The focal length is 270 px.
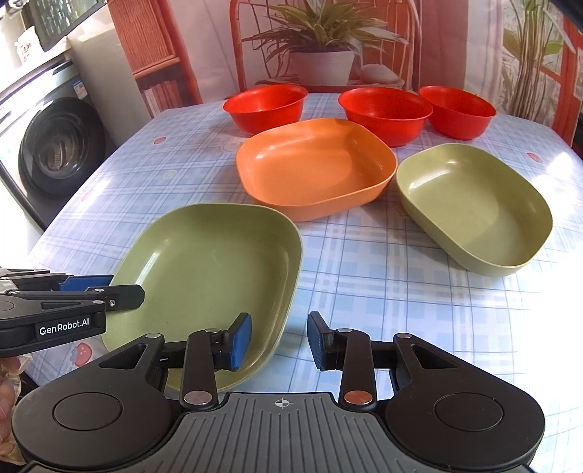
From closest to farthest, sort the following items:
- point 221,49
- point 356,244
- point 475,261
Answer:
1. point 475,261
2. point 356,244
3. point 221,49

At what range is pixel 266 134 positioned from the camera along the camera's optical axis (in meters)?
0.298

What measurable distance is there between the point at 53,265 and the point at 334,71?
653mm

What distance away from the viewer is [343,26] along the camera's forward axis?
1.358ft

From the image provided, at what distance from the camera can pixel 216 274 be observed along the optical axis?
194 millimetres

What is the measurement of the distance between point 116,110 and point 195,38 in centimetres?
94.9

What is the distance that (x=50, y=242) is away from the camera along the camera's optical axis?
31.9 cm

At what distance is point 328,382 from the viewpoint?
6.11 inches

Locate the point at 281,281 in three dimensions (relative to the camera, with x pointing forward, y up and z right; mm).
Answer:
(182, -18, 2)

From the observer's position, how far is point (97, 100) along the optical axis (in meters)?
1.057

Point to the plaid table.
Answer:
[364, 291]

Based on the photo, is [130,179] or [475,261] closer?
[475,261]

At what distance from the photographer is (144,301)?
0.617 feet

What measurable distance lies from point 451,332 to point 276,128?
276mm

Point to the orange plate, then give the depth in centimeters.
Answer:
(313, 163), 29.2 centimeters

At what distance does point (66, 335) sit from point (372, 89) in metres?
0.425

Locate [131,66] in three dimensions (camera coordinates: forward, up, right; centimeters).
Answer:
(55.8, 54.0, -42.3)

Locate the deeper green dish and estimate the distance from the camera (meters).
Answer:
(473,207), 0.214 meters

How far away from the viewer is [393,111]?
317 mm

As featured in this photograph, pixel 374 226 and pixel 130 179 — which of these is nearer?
pixel 374 226
